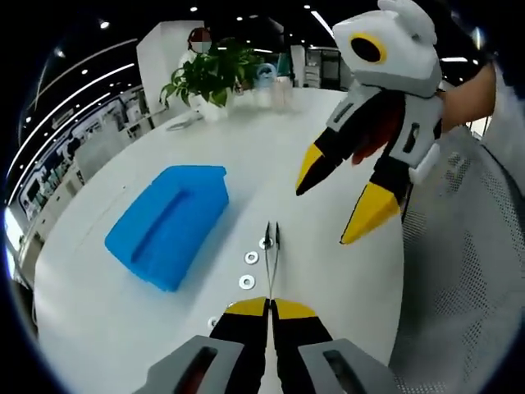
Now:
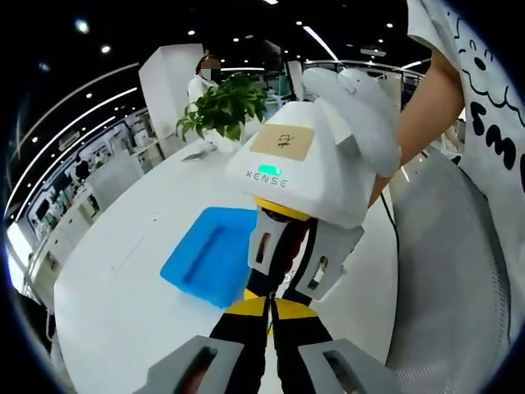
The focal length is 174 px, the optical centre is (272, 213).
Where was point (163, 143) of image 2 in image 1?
[155, 118]
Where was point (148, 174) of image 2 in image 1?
[132, 144]
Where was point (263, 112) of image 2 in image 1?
[255, 79]
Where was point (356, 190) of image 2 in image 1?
moved
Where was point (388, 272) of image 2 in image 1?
[395, 261]
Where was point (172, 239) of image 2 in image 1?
hidden
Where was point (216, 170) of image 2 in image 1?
[197, 136]
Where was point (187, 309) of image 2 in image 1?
[134, 289]
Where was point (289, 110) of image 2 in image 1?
moved
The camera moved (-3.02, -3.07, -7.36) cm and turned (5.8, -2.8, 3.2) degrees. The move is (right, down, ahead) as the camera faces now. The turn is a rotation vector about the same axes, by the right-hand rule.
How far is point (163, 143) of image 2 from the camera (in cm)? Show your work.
Same point in image 1: (155, 118)
Lens distortion: too large to triangulate
Estimated depth: about 275.4 cm
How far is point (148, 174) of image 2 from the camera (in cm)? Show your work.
Same point in image 1: (132, 144)
Lens distortion: too large to triangulate
Estimated depth: about 79.1 cm
